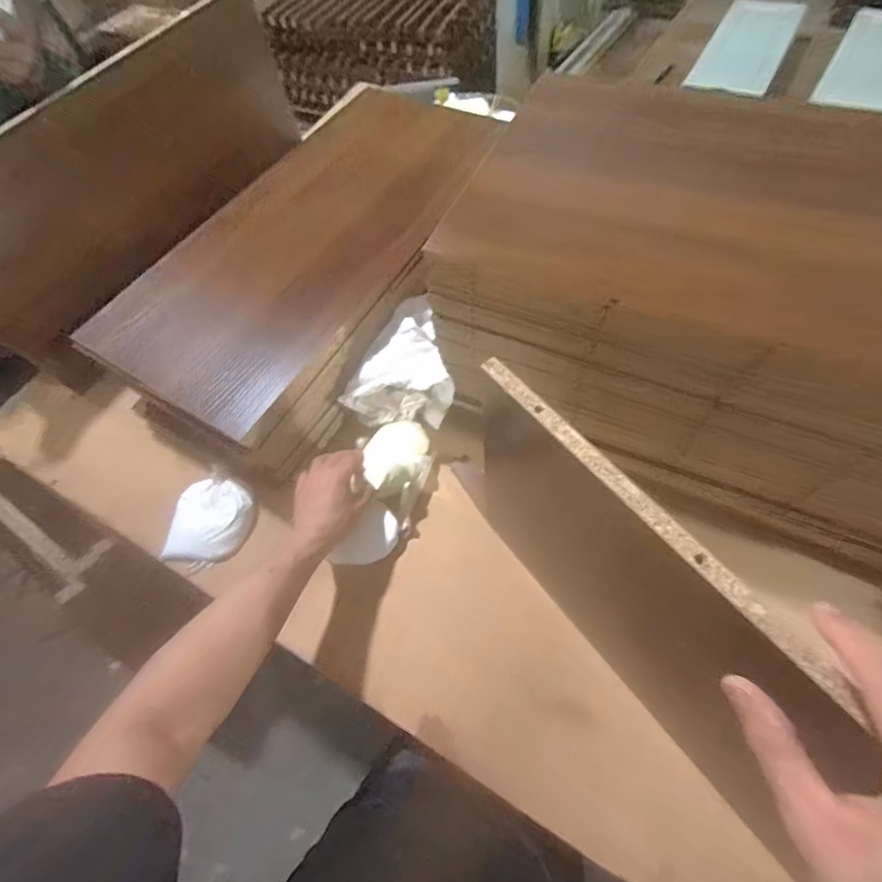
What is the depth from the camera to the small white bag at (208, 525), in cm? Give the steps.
Edges: (170, 521), (255, 521)
Physical size parallel to the image plane ≈ 12.3 cm
Size in the image = 255 − 170 = 85 px
Focal length ≈ 450 px
Distance from the camera = focal length × physical size / size in the image = 450 × 12.3 / 85 = 65.1 cm
